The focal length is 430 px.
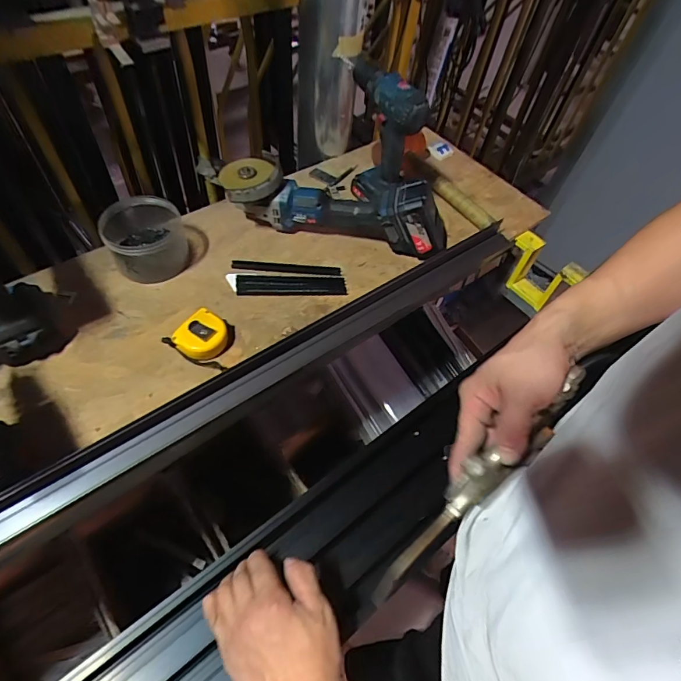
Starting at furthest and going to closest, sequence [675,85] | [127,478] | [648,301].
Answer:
[675,85], [127,478], [648,301]

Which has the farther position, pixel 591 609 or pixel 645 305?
pixel 645 305

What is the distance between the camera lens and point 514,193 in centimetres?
88.0

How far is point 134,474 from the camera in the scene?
524 mm

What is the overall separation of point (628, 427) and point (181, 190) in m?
1.619

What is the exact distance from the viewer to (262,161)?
0.722 meters

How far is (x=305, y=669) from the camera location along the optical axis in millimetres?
346

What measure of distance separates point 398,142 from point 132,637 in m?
0.741

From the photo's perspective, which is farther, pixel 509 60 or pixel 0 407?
pixel 509 60

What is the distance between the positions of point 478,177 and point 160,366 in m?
0.714

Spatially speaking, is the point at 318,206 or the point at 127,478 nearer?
the point at 127,478

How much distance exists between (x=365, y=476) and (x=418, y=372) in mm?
631

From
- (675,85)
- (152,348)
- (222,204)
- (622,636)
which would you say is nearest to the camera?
(622,636)

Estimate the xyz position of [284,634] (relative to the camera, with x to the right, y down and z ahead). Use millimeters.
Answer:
(-46, 243, 356)

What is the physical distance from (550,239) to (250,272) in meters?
1.276

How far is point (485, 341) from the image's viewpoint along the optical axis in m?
1.901

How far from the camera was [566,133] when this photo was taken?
2.208 metres

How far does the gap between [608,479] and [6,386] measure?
66.2 cm

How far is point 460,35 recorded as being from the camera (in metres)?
1.100

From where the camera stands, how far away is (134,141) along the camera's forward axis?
2.988ft

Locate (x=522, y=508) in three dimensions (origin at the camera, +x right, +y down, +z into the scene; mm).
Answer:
(144, 132, 338)

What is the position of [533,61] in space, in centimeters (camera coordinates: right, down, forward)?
(73.7, -106.7, 164.3)

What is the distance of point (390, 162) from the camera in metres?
0.744
